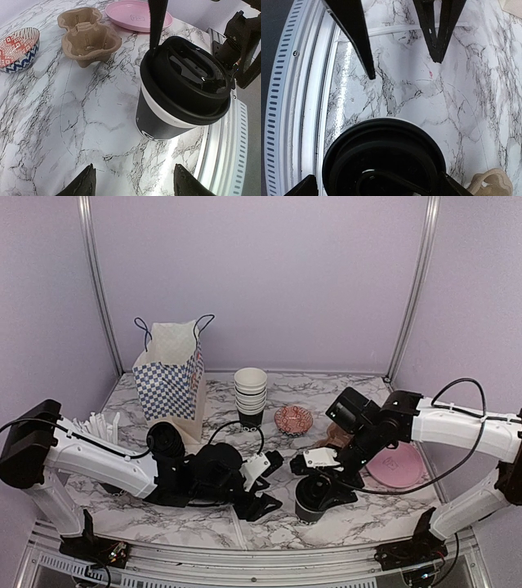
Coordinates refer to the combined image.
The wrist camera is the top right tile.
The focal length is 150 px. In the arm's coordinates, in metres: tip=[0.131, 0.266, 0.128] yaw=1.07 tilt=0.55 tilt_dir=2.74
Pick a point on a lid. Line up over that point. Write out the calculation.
Lid: at (383, 170)
Where the gripper would land: (377, 184)
Error right in the image: about 0.005 m
Error up in the image: about 0.014 m
Image right, in the arm's axes = (cos(yaw), sin(yaw)) = (cos(1.07), sin(1.07)) = (0.480, 0.877)
Image up, in the arm's axes = (-sin(yaw), cos(yaw)) = (-0.877, 0.480)
Move = error right * image right + error up * image up = 0.005 * (0.480, 0.877) + 0.014 * (-0.877, 0.480) = (-0.010, 0.011) m
Target = tip + move = (0.131, 0.266) + (-0.010, 0.011) = (0.121, 0.277) m
Length of the move = sqrt((-0.010)^2 + 0.011^2) = 0.015 m
Lined up to begin with (within 0.02 m)? 0.015 < 0.02, so yes
